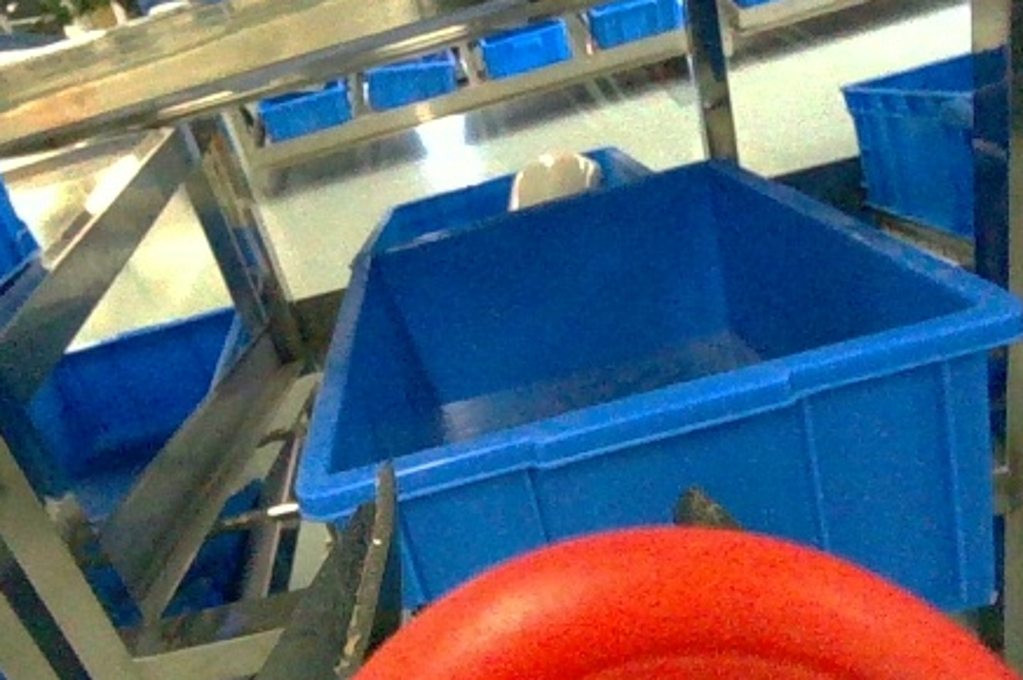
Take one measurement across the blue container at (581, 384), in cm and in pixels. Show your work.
Real size ≈ 35.9 cm
Edge pixels: (325, 382), (987, 388)
Size in the image = √((987 − 325)² + (388 − 382)²) = 662 px
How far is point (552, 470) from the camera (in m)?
0.44
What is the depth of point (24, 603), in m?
0.67
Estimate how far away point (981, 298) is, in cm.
44.1
